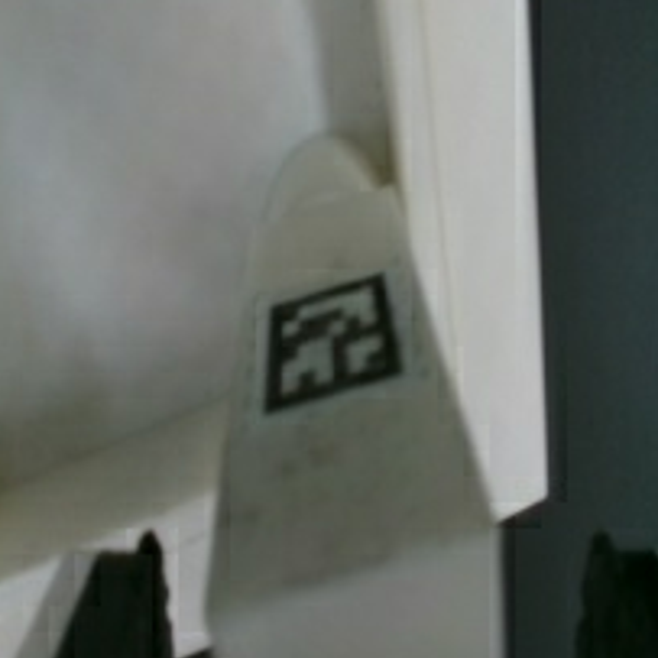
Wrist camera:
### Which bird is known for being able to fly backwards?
The hummingbird

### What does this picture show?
It shows a blurry close-up of a pale, tapering object with a square black-and-white marker on it, next to white surfaces.

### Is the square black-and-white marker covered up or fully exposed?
It is fully exposed.

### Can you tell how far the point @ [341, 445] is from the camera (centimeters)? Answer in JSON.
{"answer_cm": 7}

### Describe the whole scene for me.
A pale, tapering piece with a rounded far end and a square black-and-white marker runs up the middle of the view, in front of white surfaces. A dark grey area fills the right side. Dark gripper tips poke in at the two lower corners, and the whole image is soft and blurry.

